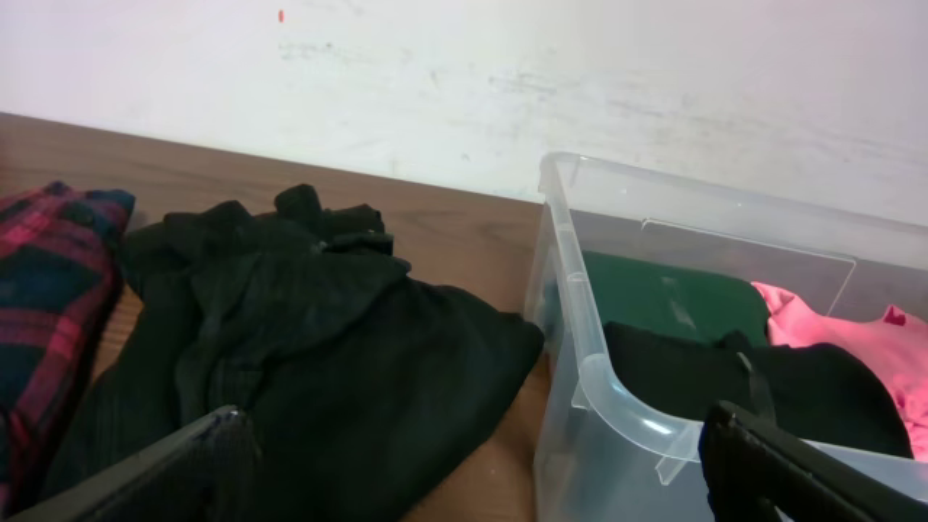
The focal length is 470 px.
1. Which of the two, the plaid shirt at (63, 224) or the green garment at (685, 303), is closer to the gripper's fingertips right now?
the green garment
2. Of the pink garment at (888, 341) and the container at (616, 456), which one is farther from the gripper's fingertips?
the pink garment
